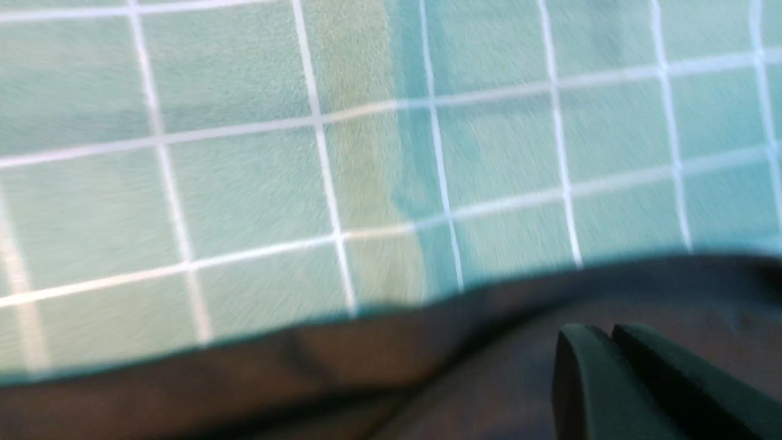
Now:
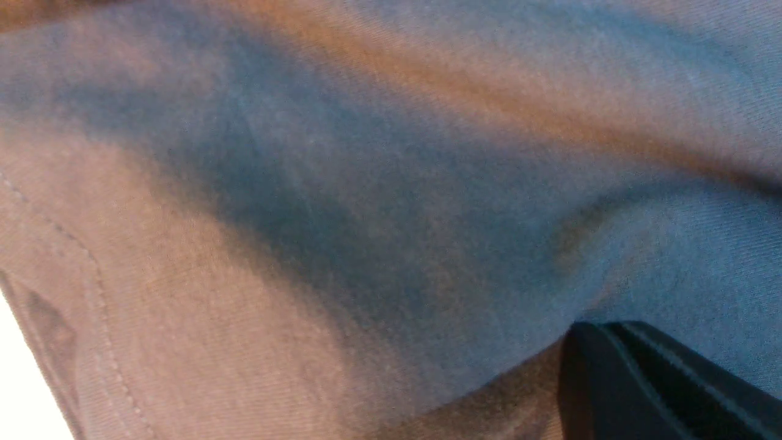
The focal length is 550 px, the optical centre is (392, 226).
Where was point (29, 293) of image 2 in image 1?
out of view
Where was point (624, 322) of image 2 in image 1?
on the gripper
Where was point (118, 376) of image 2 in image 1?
out of view
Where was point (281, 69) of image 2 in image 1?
out of view
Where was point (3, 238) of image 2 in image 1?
out of view
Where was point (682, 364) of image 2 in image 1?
on the gripper
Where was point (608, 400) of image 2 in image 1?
on the gripper
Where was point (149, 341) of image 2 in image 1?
out of view
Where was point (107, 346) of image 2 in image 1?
out of view
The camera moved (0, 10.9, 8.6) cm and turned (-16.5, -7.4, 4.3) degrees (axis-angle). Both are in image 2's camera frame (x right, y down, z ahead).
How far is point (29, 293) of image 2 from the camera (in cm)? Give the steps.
Match in image 1: out of view, so can't triangulate
Depth ≈ 12.1 cm
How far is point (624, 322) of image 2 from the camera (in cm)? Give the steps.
Match in image 1: it moves with the camera, so can't triangulate
Depth ≈ 11.4 cm
